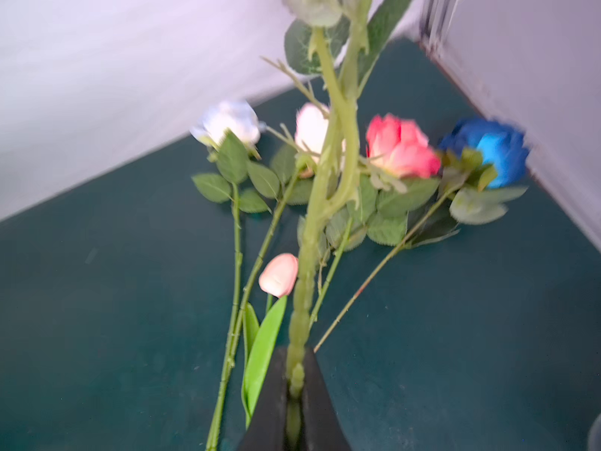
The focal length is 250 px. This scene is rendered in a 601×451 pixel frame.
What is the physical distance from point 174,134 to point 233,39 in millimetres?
171

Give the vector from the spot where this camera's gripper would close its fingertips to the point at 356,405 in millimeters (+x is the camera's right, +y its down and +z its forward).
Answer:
(55, 102, 138)

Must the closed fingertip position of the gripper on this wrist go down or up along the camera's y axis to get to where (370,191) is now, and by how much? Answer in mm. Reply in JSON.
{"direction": "up", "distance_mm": 83}

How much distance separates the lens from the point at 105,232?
1.153 feet

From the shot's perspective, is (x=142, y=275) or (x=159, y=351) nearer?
(x=159, y=351)

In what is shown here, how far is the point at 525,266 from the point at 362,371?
180mm

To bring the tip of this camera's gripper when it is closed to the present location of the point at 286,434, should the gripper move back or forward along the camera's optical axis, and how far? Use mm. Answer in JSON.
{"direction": "back", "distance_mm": 32}

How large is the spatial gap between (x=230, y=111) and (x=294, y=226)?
0.523 ft

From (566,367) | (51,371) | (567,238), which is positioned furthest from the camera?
(51,371)

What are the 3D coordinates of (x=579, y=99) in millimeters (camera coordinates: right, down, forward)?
(279, -118, 267)

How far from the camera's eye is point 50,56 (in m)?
0.28

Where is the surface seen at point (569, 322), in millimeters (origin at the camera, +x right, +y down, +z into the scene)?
(231, 78, 232)

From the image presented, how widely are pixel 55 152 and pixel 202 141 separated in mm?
264

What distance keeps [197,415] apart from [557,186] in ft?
1.44

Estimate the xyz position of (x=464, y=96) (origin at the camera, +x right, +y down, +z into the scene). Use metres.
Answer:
(0.206, -0.153, 0.329)

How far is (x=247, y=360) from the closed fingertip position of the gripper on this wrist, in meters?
0.18

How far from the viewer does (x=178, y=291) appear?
0.30 metres

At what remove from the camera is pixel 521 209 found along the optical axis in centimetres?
27.2

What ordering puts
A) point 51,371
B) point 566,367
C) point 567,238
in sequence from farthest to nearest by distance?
1. point 51,371
2. point 567,238
3. point 566,367

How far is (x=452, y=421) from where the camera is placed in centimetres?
22.0

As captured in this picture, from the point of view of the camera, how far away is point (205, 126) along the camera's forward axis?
1.036 feet

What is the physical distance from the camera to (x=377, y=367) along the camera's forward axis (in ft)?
0.79

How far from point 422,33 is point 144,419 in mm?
608

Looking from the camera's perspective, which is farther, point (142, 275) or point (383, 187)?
point (142, 275)

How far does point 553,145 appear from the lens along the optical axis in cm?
29.8

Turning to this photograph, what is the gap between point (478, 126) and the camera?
0.845 feet
